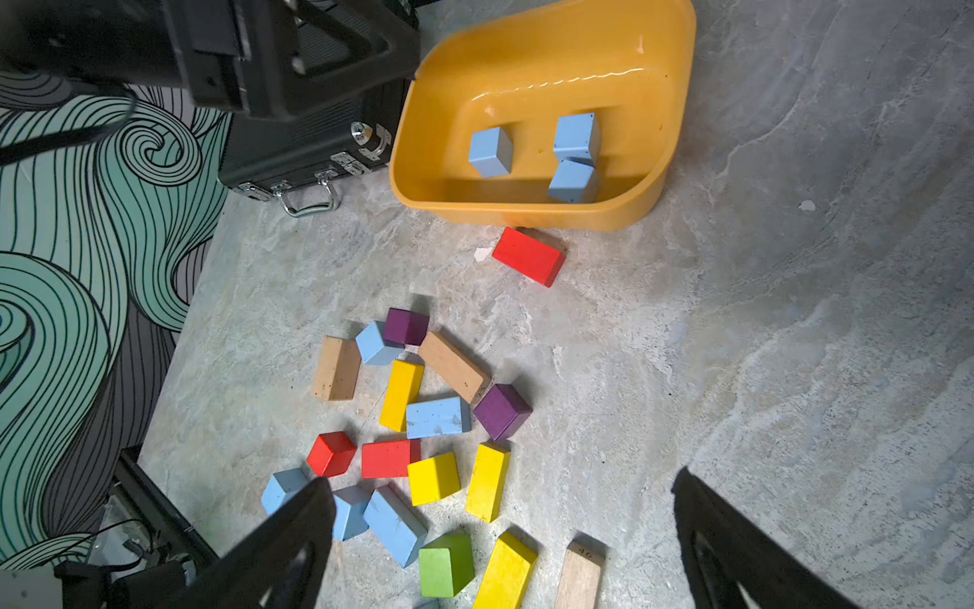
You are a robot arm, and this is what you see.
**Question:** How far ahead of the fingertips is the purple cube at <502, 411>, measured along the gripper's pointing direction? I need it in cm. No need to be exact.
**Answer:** Approximately 14 centimeters.

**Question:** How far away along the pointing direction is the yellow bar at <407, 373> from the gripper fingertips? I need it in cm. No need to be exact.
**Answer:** Approximately 20 centimeters.

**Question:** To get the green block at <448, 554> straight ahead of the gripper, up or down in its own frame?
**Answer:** Down.

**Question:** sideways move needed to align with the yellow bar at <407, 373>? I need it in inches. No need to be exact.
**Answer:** 3 inches left.

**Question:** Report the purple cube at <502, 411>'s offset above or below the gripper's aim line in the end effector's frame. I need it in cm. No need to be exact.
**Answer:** 10 centimeters down.

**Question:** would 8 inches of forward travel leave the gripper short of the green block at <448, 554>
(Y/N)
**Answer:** N.

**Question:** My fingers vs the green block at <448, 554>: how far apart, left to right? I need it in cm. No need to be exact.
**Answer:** 4 centimeters left.

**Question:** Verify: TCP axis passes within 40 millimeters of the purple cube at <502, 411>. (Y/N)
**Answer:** N.

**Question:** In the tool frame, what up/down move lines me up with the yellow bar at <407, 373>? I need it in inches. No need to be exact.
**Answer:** 5 inches down.

